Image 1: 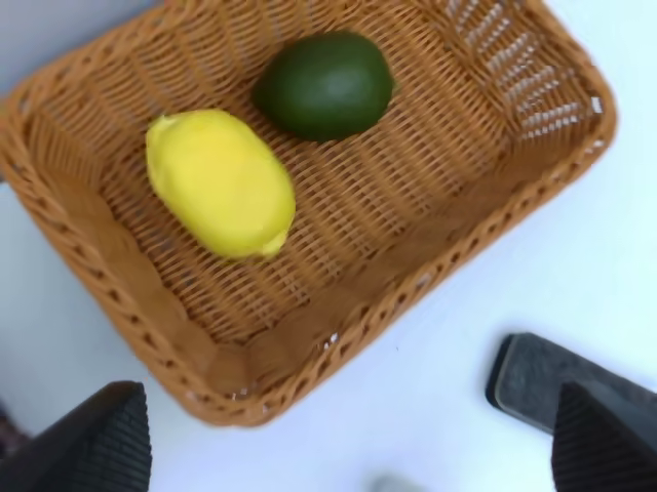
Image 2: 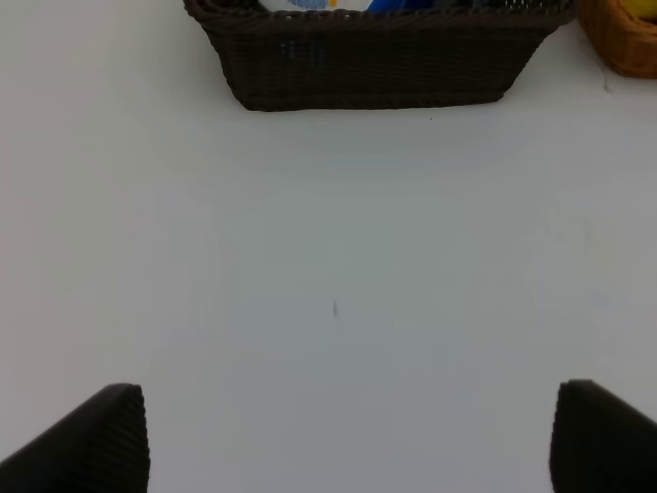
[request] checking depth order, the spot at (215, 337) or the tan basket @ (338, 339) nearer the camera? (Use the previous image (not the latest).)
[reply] The tan basket @ (338, 339).
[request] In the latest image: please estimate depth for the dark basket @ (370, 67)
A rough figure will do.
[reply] 20 inches.
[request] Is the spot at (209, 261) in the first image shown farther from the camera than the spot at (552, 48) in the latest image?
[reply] No.
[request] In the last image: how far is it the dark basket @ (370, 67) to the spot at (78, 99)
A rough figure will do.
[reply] 10 inches.
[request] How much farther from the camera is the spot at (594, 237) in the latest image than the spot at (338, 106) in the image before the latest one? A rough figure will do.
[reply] 6 inches.
